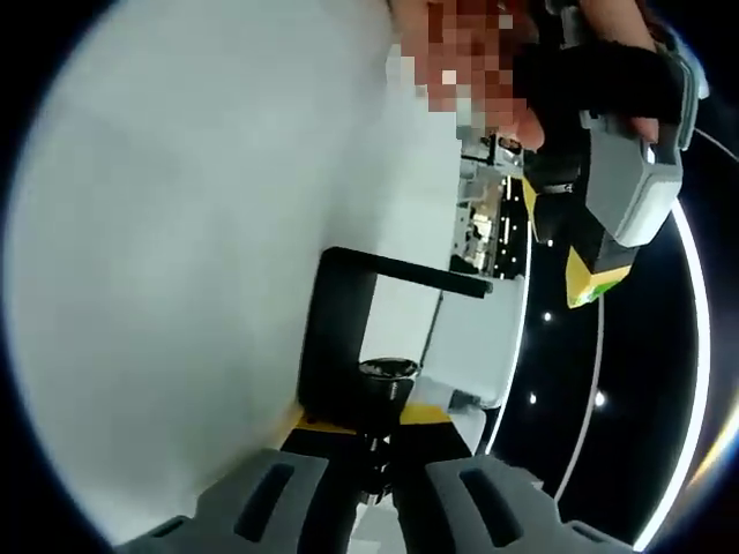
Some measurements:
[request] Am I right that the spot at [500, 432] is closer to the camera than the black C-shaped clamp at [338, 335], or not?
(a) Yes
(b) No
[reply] (b)
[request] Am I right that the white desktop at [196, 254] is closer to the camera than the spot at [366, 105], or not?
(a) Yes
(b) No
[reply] (a)
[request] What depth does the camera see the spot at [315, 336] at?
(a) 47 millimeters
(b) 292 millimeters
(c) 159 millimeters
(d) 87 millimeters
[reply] (d)
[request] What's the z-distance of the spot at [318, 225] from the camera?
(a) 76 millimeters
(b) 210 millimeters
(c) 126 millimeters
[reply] (a)
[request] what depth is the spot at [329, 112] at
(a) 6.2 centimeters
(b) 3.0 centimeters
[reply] (a)
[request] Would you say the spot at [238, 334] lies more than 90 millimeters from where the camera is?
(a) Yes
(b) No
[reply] (b)
